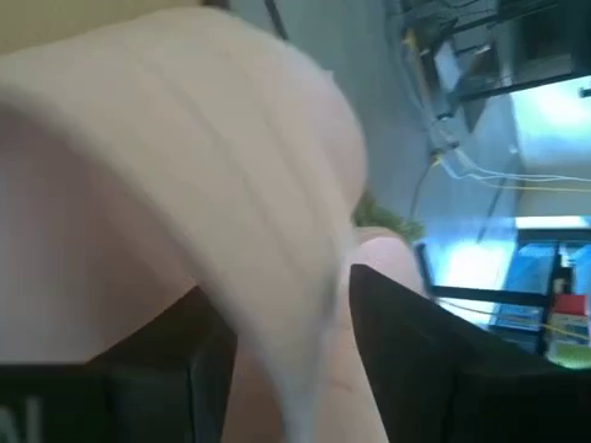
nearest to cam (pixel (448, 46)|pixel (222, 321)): pixel (222, 321)
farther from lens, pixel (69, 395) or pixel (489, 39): pixel (489, 39)
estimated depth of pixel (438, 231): 298 centimetres
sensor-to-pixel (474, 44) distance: 310 centimetres
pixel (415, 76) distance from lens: 273 centimetres
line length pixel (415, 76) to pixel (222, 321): 294 centimetres
